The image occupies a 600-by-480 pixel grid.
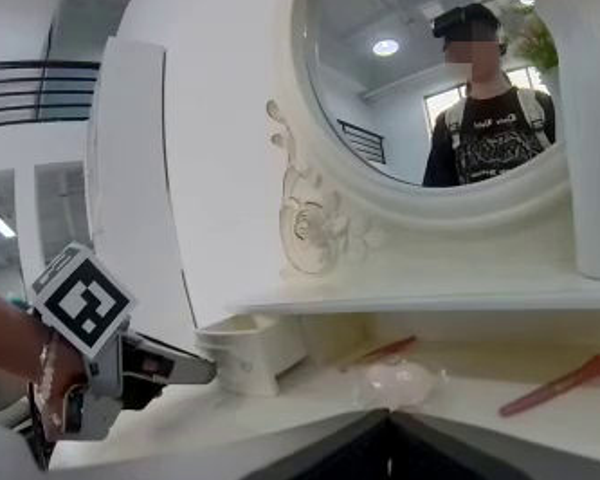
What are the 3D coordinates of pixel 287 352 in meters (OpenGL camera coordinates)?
(-0.020, -0.132, -0.318)

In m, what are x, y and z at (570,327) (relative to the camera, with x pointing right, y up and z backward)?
(0.262, -0.082, -0.170)

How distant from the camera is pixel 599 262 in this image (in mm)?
110

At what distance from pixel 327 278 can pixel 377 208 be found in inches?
5.86

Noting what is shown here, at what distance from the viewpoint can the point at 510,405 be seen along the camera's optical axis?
13.1cm

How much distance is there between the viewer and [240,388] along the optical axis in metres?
0.305

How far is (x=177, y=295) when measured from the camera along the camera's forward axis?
1.013 m

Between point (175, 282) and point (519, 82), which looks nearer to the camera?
point (519, 82)

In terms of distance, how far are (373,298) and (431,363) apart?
104mm

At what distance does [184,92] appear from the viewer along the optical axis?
0.898 metres

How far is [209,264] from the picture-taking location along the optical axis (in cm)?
82.3

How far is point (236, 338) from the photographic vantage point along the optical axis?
291mm

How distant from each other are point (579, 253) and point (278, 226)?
1.526ft

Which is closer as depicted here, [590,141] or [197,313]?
[590,141]

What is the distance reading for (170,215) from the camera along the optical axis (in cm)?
104.7

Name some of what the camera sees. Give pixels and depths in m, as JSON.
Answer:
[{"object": "red stick", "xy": [554, 385], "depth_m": 0.126}]

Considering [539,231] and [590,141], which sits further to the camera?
[539,231]

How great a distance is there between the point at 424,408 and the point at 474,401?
4.3 cm
